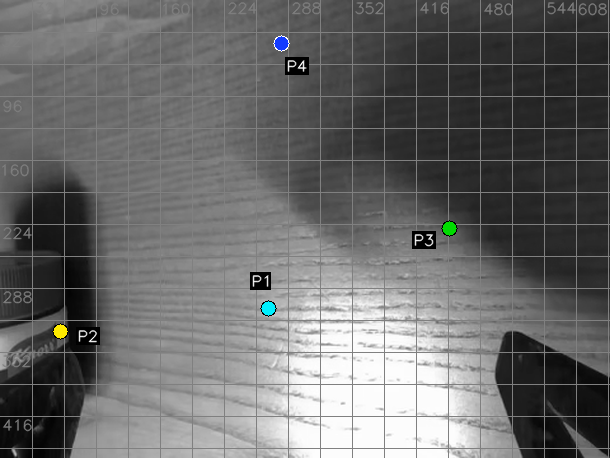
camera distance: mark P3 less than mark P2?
yes

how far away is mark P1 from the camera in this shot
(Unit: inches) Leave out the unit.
6.4

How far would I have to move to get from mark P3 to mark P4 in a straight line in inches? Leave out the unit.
3.5

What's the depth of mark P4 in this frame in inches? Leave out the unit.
5.9

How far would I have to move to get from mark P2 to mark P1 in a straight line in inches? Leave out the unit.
4.1

